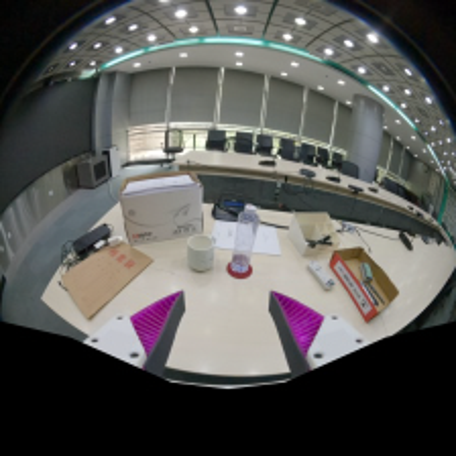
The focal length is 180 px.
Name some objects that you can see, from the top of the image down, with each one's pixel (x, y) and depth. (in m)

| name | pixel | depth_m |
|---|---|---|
| black office chair | [216, 139] | 4.535 |
| black office chair | [174, 139] | 4.489 |
| black office chair | [243, 143] | 4.660 |
| black office chair | [263, 145] | 4.840 |
| black office chair | [288, 149] | 4.640 |
| black office chair | [308, 151] | 4.943 |
| black office chair | [322, 153] | 5.163 |
| black office chair | [336, 159] | 5.253 |
| black office chair | [349, 167] | 2.978 |
| white paper sheet | [159, 184] | 0.634 |
| white cardboard box | [169, 214] | 0.647 |
| cream open box | [304, 226] | 0.749 |
| white paper sheet | [224, 233] | 0.792 |
| white mug | [200, 247] | 0.614 |
| white power strip | [324, 279] | 0.563 |

